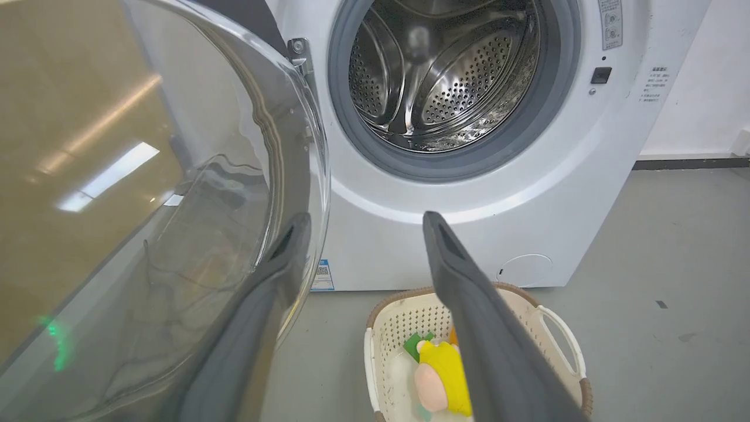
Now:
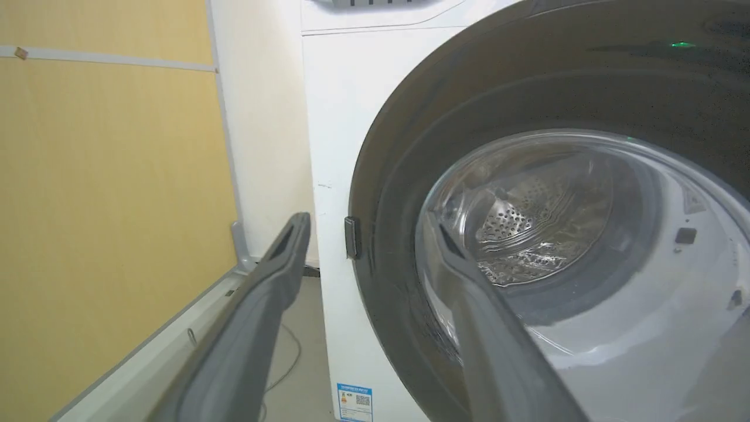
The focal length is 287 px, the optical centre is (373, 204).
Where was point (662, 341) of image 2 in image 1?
[575, 182]
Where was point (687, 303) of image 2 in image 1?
[597, 143]
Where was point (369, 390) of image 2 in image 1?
[326, 261]
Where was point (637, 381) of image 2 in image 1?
[552, 220]
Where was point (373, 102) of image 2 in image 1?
out of view
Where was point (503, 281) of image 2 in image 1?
[436, 143]
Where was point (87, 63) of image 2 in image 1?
out of view
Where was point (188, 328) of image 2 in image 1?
[149, 243]
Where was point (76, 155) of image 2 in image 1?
out of view
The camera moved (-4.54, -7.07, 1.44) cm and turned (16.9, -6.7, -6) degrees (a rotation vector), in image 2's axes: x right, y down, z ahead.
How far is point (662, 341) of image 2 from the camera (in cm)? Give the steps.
In image 1: (575, 182)
Lens distortion: too large to triangulate
Estimated depth: about 39.4 cm
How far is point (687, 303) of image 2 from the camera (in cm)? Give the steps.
In image 1: (597, 143)
Lens distortion: too large to triangulate
Estimated depth: about 37.2 cm
